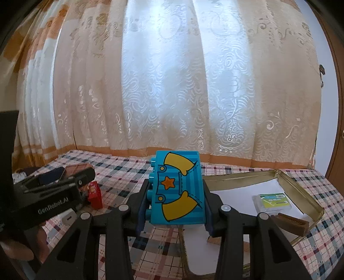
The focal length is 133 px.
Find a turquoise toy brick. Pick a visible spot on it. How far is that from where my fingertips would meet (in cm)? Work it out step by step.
Where the fingertips would meet: pixel (174, 185), depth ~ 12.9 cm
Turquoise toy brick: pixel (177, 189), depth ~ 9.5 cm
Ahead = object depth - fingertip depth = 9.5 - 12.9 = -3.4 cm
Right of the fingertips ~ 0.2 cm
Down from the fingertips ~ -0.7 cm
Total distance = sqrt(ahead**2 + right**2 + down**2) = sqrt((-3.4)**2 + 0.2**2 + (-0.7)**2) = 3.5 cm
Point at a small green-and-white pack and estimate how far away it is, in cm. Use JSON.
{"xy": [273, 201], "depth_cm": 19.5}
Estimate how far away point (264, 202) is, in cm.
19.9
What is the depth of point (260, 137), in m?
0.358
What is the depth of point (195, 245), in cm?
15.8
